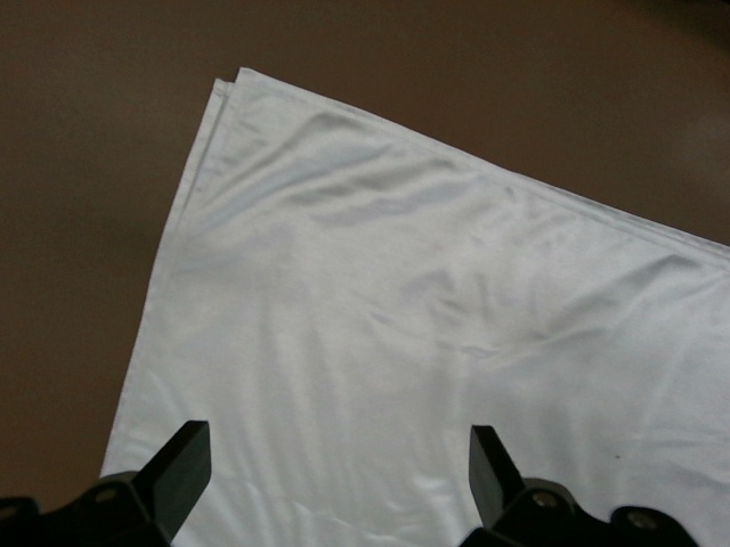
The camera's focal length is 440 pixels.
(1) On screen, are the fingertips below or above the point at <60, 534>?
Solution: above
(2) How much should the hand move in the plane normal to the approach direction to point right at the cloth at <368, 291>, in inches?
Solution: 0.4 inches to the right and 1.3 inches up
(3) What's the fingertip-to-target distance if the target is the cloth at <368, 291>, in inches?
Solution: 8.7 inches
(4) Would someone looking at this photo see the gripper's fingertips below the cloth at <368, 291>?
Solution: yes
